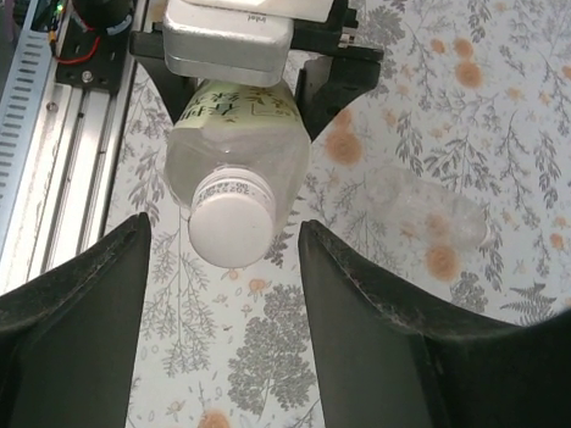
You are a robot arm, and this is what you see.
Question: Tracing a straight line with your finger from the slotted metal rail at 44,170 toward the white cap at 231,227, do you move left or right?
Answer: right

Question: In a depth map from this camera where larger values mean farther, would the slotted metal rail at 44,170 have a smaller value than the white cap at 231,227?
Answer: no

Question: If the slotted metal rail at 44,170 were shoved straight away from the white cap at 231,227, which way would it slide in the camera's view, right or left?
Answer: left

